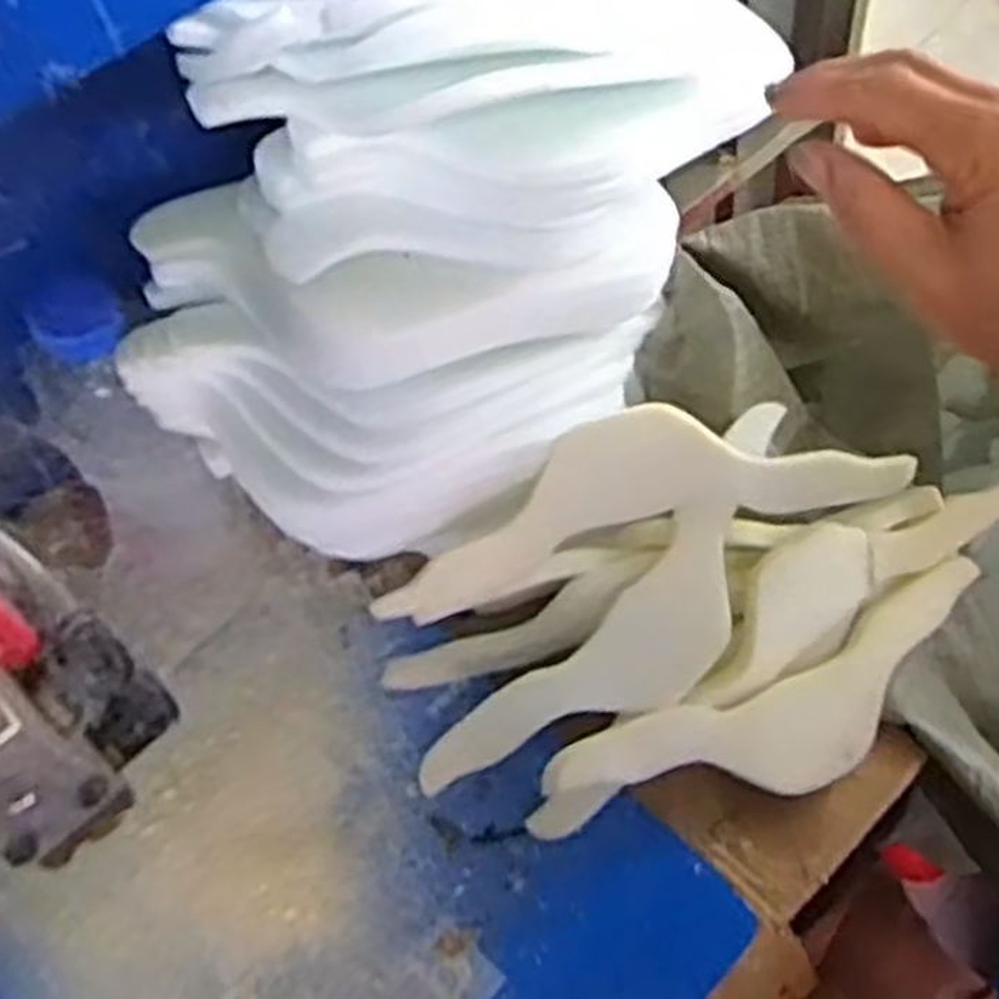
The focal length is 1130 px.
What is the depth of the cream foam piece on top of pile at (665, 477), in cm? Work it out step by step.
Edge pixels: (372, 608), (914, 460)
Physical size ≈ 27.8 cm
Apparent size = sqrt((914 - 372)^2 + (608 - 460)^2) = 562 px
Distance = focal length * physical size / apparent size = 1130 * 27.8 / 562 = 55.9 cm
